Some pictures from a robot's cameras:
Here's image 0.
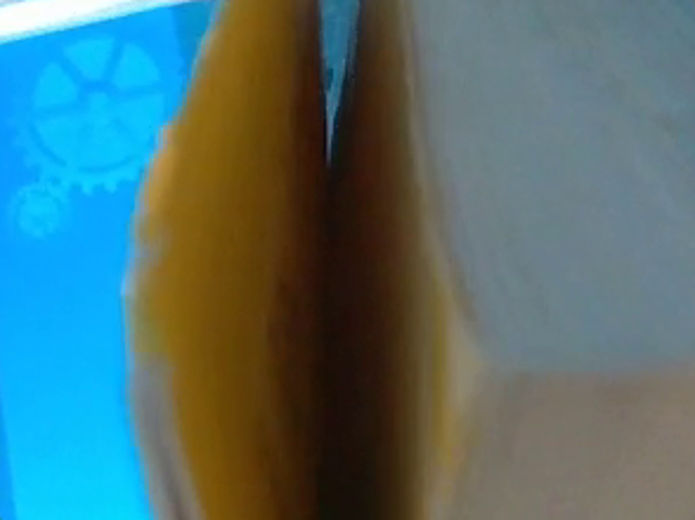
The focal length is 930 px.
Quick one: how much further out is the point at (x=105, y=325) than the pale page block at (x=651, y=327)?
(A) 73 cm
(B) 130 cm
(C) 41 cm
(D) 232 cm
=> (A) 73 cm
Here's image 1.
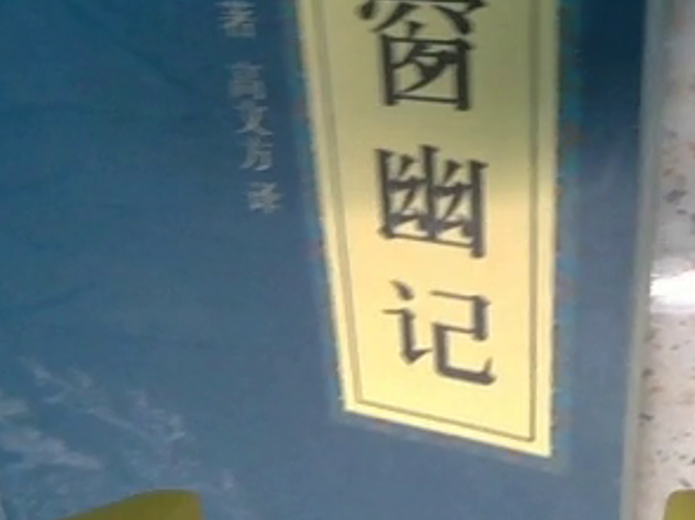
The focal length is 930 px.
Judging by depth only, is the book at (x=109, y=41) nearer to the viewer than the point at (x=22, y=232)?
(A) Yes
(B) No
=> (A) Yes
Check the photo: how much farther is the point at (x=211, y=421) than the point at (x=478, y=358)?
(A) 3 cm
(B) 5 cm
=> (A) 3 cm
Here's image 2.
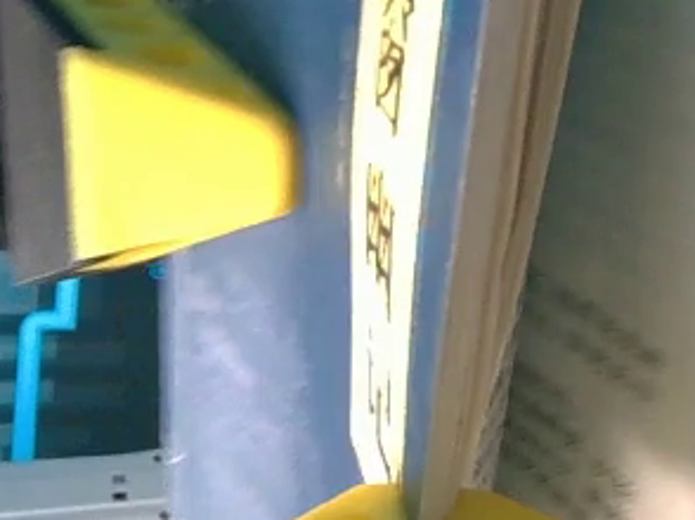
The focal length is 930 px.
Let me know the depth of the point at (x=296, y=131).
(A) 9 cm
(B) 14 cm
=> (B) 14 cm
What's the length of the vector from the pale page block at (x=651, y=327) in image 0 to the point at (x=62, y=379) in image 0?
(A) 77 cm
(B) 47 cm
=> (A) 77 cm
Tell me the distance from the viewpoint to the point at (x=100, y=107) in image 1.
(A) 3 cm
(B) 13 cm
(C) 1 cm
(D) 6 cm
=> (B) 13 cm
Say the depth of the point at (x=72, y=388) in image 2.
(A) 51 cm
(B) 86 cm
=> (B) 86 cm
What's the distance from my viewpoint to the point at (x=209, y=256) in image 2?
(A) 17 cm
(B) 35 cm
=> (A) 17 cm
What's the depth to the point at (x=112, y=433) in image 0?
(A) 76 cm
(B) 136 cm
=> (A) 76 cm
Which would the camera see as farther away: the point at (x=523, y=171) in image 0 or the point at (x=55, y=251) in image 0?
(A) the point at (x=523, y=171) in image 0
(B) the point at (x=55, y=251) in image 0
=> (B) the point at (x=55, y=251) in image 0
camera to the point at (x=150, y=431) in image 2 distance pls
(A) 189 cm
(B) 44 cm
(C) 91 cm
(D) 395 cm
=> (C) 91 cm
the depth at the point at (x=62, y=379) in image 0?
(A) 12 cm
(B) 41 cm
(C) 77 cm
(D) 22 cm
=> (C) 77 cm
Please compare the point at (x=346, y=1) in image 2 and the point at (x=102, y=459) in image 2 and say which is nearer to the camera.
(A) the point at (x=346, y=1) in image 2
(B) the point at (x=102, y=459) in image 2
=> (A) the point at (x=346, y=1) in image 2
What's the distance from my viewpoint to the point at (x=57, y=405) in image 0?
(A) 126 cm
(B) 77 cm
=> (B) 77 cm
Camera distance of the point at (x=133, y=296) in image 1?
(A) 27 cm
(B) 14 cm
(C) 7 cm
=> (B) 14 cm
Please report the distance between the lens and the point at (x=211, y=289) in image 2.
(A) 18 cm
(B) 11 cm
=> (A) 18 cm
